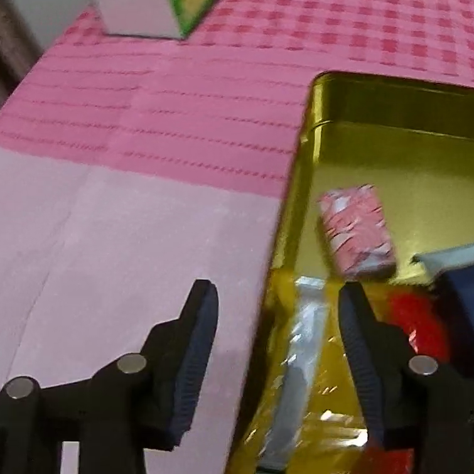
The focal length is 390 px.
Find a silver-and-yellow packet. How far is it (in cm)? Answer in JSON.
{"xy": [306, 376], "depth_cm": 13.9}
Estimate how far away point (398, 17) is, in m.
0.318
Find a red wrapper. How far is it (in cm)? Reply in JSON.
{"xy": [419, 319], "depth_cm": 14.2}
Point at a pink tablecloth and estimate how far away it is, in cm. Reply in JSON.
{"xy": [158, 143], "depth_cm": 26.4}
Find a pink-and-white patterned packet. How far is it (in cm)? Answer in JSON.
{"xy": [356, 231], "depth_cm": 18.9}
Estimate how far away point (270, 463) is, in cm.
12.5
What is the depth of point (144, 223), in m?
0.232
